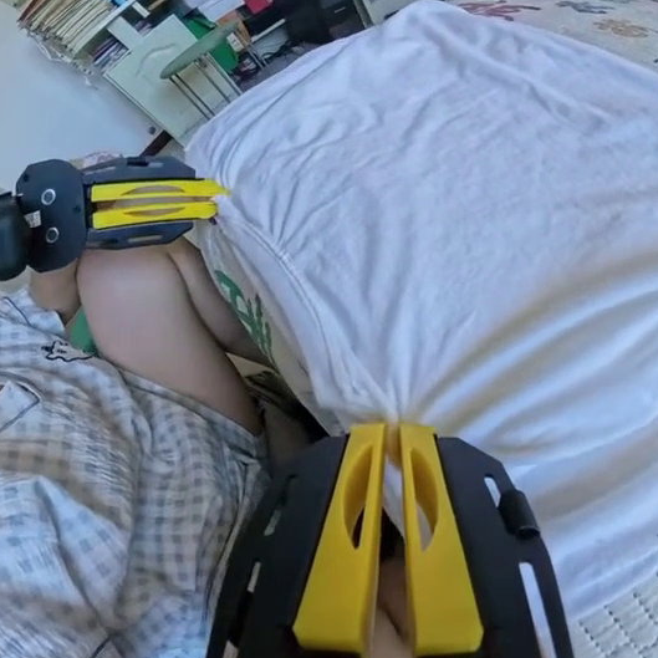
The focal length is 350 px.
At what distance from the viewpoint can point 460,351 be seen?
146 mm

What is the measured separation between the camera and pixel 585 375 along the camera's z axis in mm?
112

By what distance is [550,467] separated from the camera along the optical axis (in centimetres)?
11.1

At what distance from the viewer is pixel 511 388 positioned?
0.125 metres

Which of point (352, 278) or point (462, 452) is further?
point (352, 278)

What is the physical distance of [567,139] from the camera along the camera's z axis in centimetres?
18.2

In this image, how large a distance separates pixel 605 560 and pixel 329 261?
0.204 metres

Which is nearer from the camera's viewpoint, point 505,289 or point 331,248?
point 505,289

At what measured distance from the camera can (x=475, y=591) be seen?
5.0 centimetres

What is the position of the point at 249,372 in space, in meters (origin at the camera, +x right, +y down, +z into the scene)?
(-0.163, 0.083, 0.712)

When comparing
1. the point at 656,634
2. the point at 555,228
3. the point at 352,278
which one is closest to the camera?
the point at 656,634

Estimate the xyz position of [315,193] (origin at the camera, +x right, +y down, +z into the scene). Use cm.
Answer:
(-1.1, -9.3, 24.0)

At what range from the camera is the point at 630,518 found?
88 mm

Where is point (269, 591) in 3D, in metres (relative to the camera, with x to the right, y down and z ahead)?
(-0.014, 0.051, 0.057)

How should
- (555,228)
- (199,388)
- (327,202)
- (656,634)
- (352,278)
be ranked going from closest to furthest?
(656,634) → (555,228) → (352,278) → (327,202) → (199,388)

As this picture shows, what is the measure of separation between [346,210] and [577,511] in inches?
8.05

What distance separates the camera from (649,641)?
0.188 ft

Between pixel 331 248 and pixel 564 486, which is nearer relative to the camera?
pixel 564 486

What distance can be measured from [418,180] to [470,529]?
0.196 metres

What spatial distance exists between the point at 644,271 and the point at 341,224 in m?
0.165

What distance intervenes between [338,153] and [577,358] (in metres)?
0.213

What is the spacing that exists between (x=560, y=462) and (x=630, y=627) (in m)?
0.079

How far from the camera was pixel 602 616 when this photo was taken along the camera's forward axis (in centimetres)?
7.4
